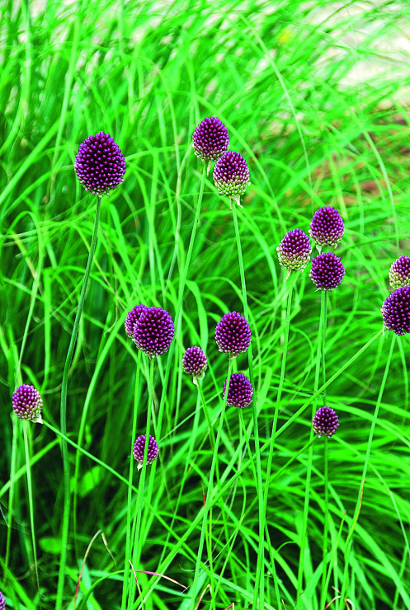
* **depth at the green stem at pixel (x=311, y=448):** 69.4 centimeters
